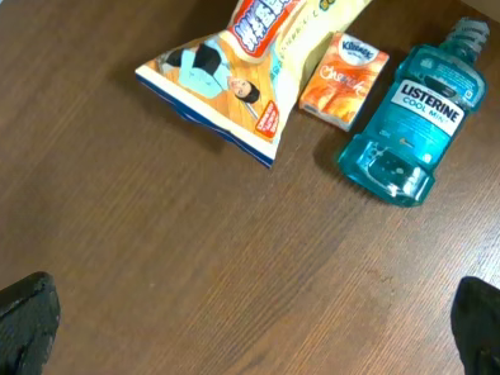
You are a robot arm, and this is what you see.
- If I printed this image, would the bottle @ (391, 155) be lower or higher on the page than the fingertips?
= higher
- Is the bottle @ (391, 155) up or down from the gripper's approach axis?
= down
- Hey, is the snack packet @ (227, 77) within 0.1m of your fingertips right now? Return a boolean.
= false
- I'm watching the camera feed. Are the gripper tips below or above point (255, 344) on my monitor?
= above
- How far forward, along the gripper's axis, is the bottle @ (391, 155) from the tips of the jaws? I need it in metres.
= 0.237
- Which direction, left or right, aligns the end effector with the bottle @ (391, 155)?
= right
